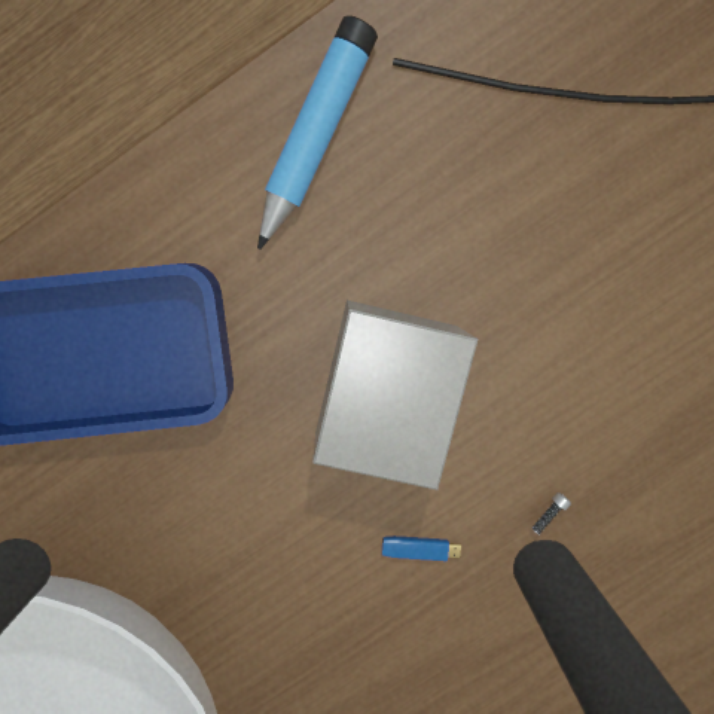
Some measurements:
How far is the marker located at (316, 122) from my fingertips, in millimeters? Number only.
234
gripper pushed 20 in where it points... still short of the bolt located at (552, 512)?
no
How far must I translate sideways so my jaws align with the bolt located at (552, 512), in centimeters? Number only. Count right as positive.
+12.1
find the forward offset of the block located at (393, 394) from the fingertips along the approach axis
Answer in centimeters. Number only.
17.4
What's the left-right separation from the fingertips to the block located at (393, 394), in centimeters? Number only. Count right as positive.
+3.1
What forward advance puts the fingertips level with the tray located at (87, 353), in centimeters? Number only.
21.9
